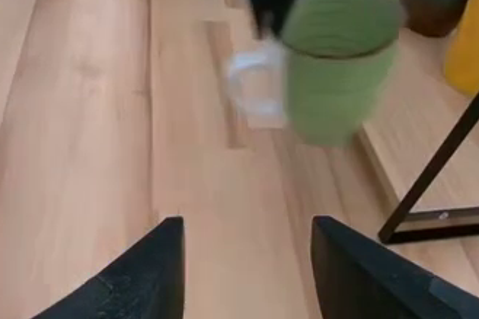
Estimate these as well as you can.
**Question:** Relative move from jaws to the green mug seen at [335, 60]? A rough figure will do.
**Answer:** The arm brings its fingertips to the green mug seen at [335, 60] by translating the gripper 0.07 m to the right, 0.01 m up and 0.20 m forward.

